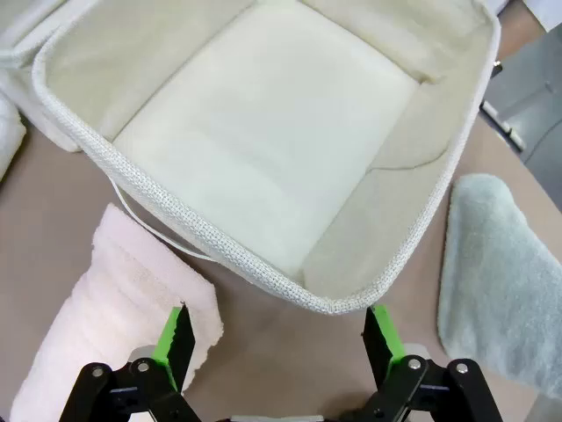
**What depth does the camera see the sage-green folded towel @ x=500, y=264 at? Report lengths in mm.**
210 mm.

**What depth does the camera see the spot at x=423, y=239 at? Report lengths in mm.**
279 mm.

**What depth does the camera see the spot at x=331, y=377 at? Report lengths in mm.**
244 mm.

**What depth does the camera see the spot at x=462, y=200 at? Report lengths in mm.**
273 mm.

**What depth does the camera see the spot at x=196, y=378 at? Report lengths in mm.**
227 mm.

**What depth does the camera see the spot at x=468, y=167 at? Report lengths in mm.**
303 mm.

